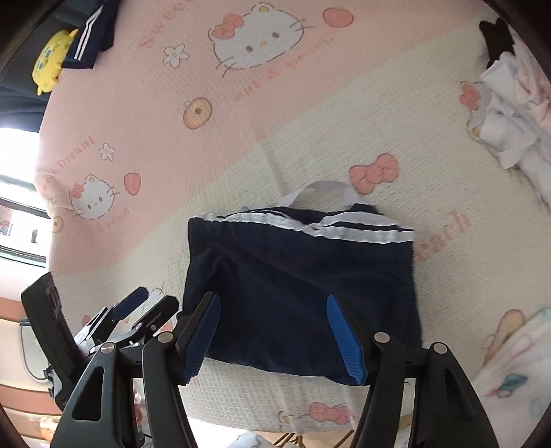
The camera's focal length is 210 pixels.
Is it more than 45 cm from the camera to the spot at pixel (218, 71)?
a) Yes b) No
b
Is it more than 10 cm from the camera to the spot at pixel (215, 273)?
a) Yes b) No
a
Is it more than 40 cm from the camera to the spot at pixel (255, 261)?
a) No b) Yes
a
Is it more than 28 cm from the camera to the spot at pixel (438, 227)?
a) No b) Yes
a
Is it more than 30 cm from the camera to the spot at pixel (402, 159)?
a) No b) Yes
a
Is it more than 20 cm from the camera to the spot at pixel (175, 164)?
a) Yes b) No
a
